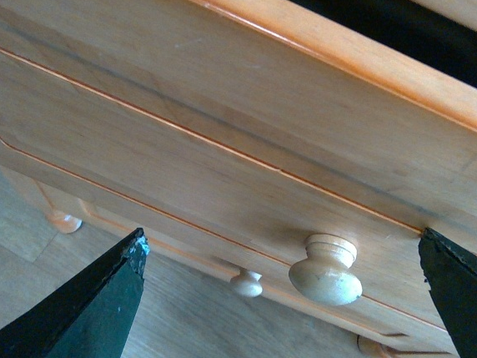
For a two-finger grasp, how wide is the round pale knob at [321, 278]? 1.8 cm
